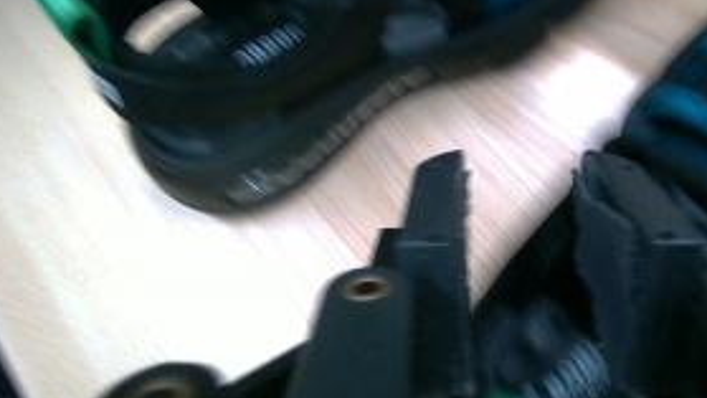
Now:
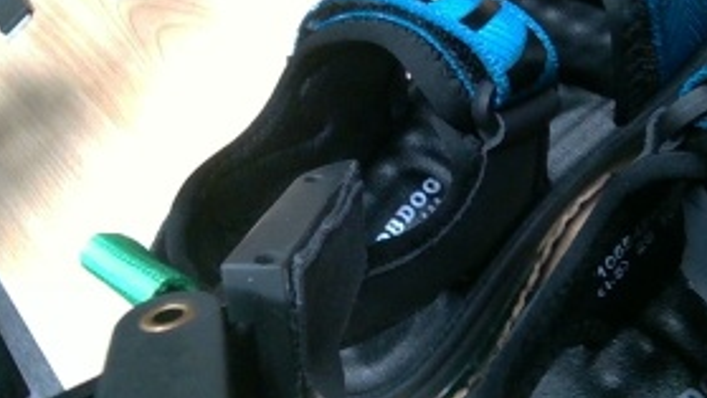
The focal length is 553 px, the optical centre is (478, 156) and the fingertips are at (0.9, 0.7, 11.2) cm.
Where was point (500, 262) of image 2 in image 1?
[322, 97]
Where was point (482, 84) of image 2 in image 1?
out of view
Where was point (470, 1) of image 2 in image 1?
out of view
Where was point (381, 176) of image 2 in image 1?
[260, 12]
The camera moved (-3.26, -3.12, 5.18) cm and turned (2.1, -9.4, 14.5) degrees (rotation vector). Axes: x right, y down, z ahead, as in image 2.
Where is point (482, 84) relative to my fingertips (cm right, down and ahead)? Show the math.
Same point in image 1: out of view, so can't triangulate
Depth ~ 11.2 cm
Right of the camera = (x - centre x) * depth / focal length = (482 - 478) * 11.2 / 553 = 0.1 cm
Down from the camera = (y - centre y) * depth / focal length = (84 - 156) * 11.2 / 553 = -1.5 cm
From the fingertips = (right, down, depth) - fingertips = (0.1, -1.5, 11.2) - (0.9, 0.7, 11.2) = (-0.8, -2.2, 0.0) cm
Is that point where the fingertips would close? no
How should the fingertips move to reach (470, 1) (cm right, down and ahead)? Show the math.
Same point in image 1: out of view, so can't triangulate
Depth ~ 11.8 cm
Right of the camera = (x - centre x) * depth / focal length = (470 - 478) * 11.8 / 553 = -0.2 cm
Down from the camera = (y - centre y) * depth / focal length = (1 - 156) * 11.8 / 553 = -3.3 cm
From the fingertips = (right, down, depth) - fingertips = (-0.2, -3.3, 11.8) - (0.9, 0.7, 11.2) = (-1.1, -4.0, 0.6) cm
Is that point where the fingertips would close? no
